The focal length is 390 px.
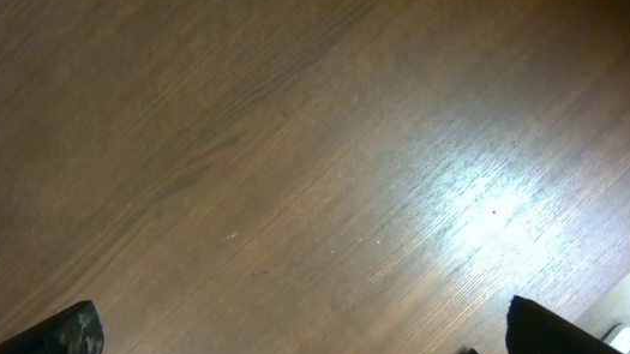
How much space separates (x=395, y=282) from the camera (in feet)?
1.254

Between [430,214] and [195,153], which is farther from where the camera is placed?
[430,214]

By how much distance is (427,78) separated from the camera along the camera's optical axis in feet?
1.180

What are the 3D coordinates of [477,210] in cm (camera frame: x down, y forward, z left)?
(3.3, 38.6, -15.6)

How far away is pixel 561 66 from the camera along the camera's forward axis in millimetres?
379

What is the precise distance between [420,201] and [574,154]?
16.0 cm

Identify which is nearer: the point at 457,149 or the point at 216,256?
the point at 216,256

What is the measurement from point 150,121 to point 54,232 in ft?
0.424

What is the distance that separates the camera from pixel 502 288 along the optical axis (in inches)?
15.84

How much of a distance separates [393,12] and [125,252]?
1.043ft

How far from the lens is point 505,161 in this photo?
383mm

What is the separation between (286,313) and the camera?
0.368 meters

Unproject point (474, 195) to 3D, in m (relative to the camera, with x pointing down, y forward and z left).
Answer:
(0.017, 0.383, -0.152)

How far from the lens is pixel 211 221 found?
0.345 meters

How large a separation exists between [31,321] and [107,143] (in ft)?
0.579

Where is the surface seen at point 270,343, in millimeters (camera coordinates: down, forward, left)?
(160, 370, 43)

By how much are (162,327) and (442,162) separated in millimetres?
302

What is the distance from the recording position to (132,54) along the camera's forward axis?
31.6 centimetres

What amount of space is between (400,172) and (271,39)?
16.6 centimetres

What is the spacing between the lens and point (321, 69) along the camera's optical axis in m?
0.343

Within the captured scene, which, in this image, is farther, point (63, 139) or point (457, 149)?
point (457, 149)
